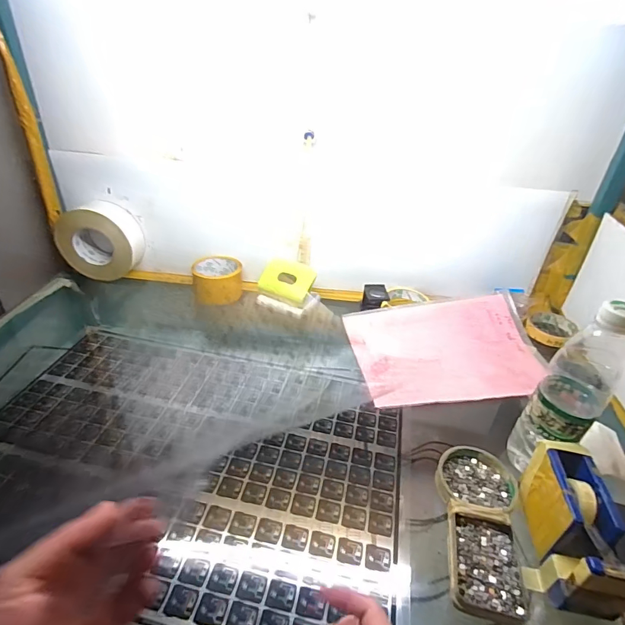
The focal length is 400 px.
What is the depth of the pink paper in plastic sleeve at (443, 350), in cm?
65.7
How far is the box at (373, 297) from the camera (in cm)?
74.2
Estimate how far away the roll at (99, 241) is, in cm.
76.7
